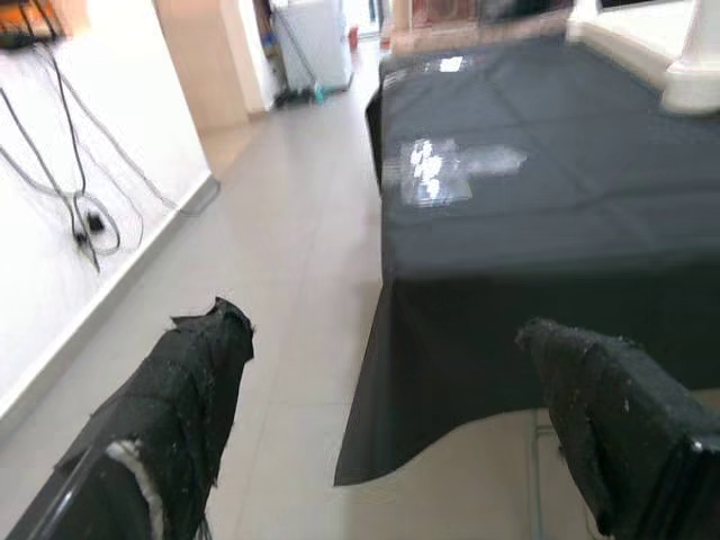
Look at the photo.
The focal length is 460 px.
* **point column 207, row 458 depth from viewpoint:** 77 millimeters
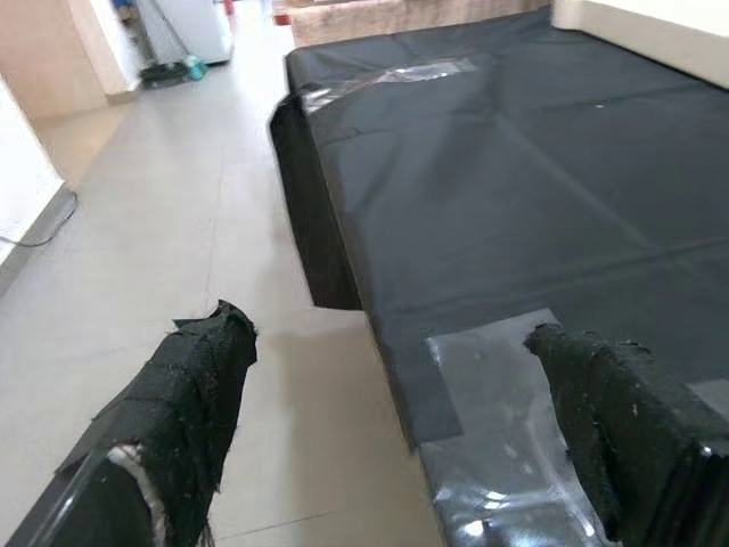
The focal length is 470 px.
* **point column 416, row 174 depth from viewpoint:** 328 millimeters
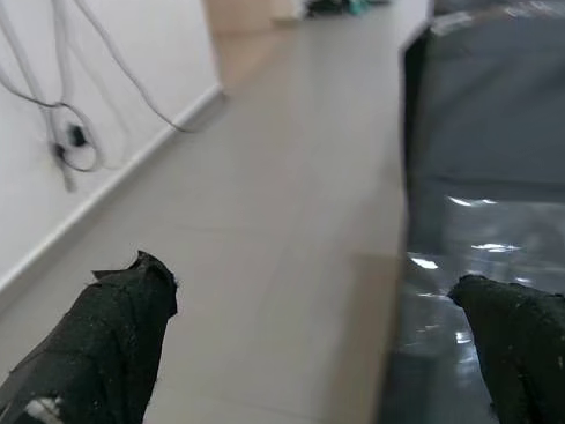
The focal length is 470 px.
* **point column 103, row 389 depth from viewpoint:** 67 millimeters
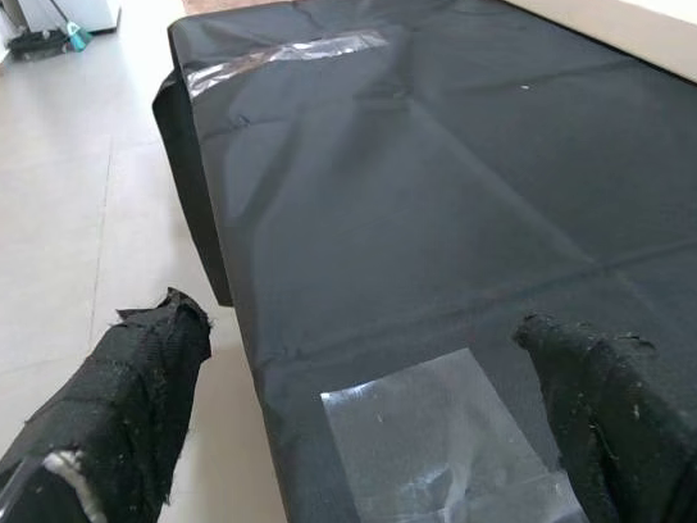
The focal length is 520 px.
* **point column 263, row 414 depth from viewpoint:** 188 millimeters
